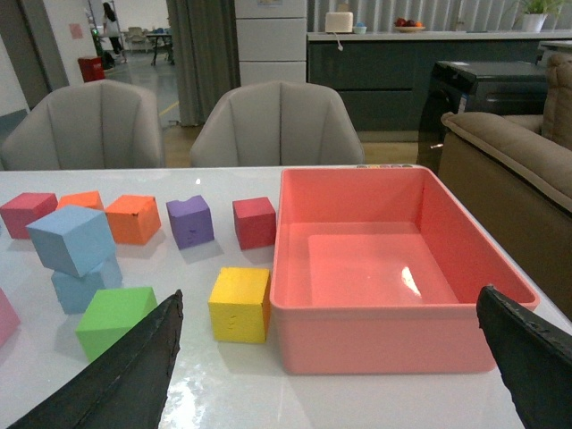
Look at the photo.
Query: what sideways move puts the gripper in line with the yellow block @ (x=239, y=303)?
Result: 2.3 inches left.
Query: How far away along the pointing direction is the yellow block @ (x=239, y=303) from the gripper fingertips?
Result: 8.1 inches.
